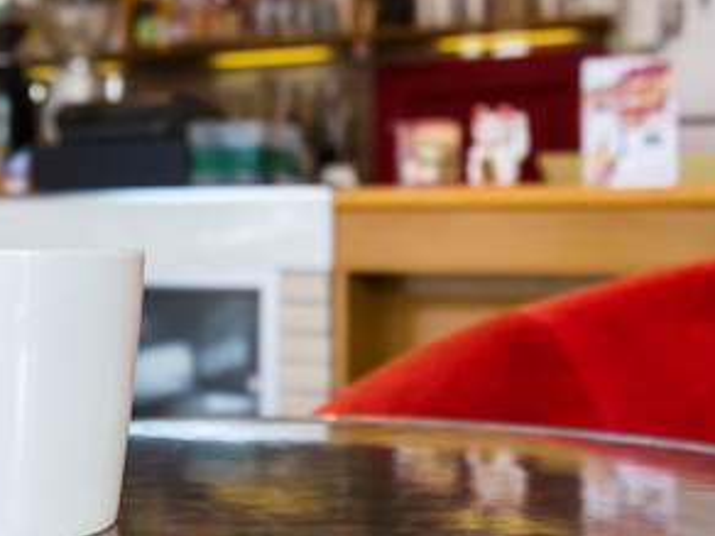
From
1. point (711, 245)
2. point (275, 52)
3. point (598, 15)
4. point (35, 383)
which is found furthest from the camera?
point (275, 52)

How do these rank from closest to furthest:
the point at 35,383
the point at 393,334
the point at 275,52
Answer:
the point at 35,383 → the point at 393,334 → the point at 275,52

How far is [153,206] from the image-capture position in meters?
2.49

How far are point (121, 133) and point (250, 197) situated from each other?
371mm

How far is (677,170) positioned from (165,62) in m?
3.35

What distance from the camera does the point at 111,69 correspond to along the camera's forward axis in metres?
5.24

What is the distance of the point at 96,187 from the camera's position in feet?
8.56

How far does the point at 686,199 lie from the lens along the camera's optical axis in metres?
2.08

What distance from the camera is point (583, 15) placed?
4.13 metres

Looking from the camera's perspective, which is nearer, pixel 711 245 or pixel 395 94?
pixel 711 245

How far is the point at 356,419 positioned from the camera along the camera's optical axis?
0.82 metres

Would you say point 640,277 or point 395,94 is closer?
point 640,277

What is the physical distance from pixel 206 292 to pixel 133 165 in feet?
1.06

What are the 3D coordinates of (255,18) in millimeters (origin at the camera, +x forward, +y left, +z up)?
(4752, 399, 981)

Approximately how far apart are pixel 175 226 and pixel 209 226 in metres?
0.08

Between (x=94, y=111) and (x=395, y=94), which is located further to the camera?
(x=395, y=94)

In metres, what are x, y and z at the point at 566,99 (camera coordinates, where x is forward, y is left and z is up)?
(4.10, -0.70, 0.57)

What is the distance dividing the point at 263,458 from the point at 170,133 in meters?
1.95

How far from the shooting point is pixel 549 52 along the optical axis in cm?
423

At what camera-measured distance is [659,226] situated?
211 centimetres

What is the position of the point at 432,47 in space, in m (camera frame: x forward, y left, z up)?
(4.61, -0.28, 0.84)

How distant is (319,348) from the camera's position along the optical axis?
2.37 metres

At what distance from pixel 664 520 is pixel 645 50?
3.16 m
